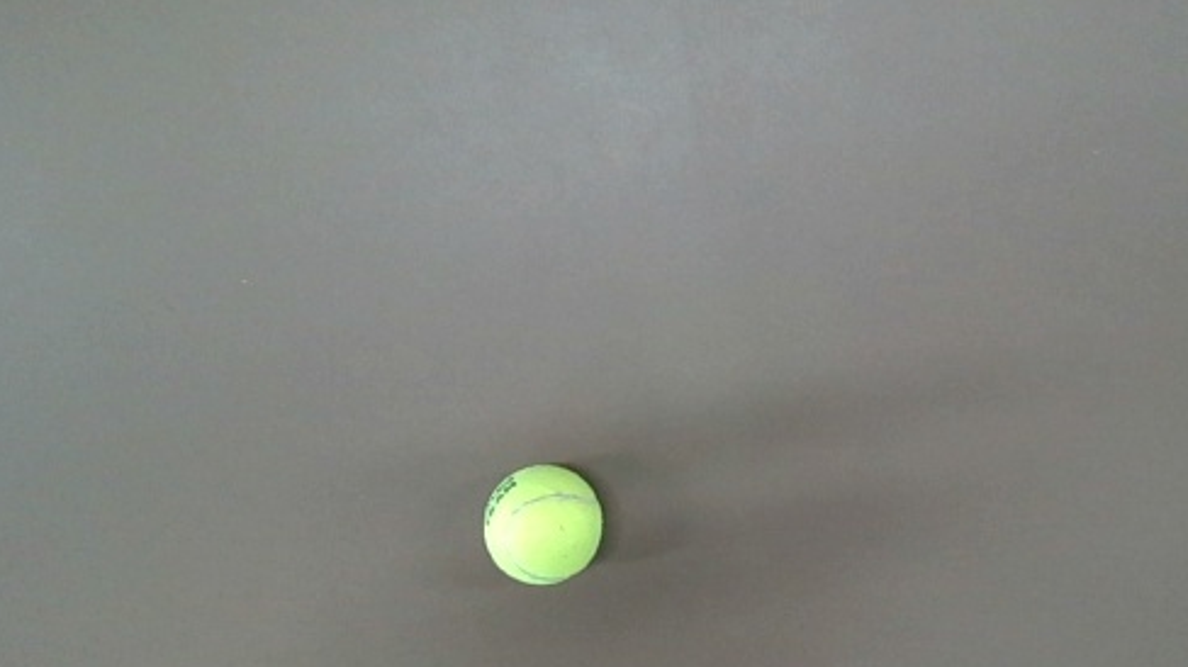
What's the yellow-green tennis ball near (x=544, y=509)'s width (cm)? 6.3 centimeters
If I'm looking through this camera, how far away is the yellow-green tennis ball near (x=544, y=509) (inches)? 19.8 inches
